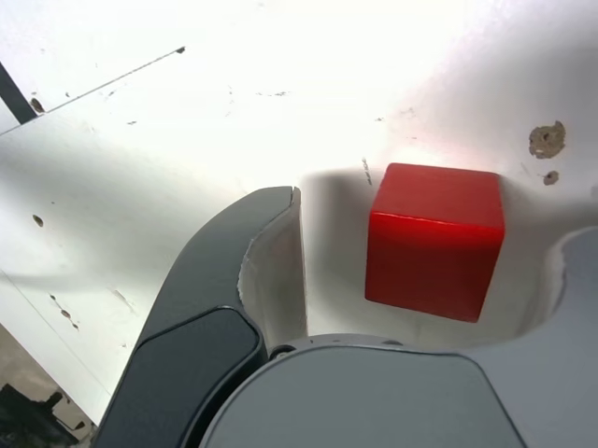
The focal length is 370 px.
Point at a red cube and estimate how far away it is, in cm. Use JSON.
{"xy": [436, 224], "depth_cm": 11.2}
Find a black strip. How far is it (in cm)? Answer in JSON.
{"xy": [23, 112], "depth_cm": 21.4}
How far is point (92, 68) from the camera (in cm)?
17.8
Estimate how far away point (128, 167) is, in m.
0.207
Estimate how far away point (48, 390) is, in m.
2.843
